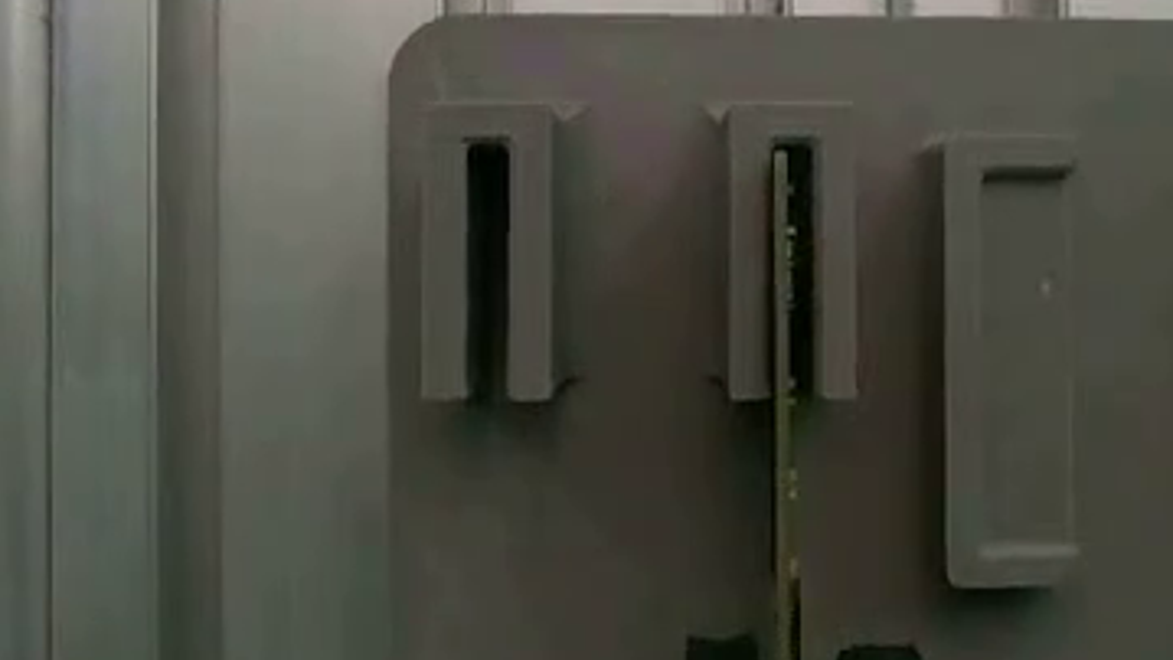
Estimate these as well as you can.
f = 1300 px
Find a twin slotted block and give the pixel.
436,259
What's the actual width across the grey frame block at 1014,357? Use cm. Tell me briefly.
About 1.8 cm across.
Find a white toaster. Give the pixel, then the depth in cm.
I can't spot any white toaster.
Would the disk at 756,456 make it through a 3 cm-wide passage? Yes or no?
This photo doesn't show any disk.
Can you see the fixture plate? Yes or no?
Yes.
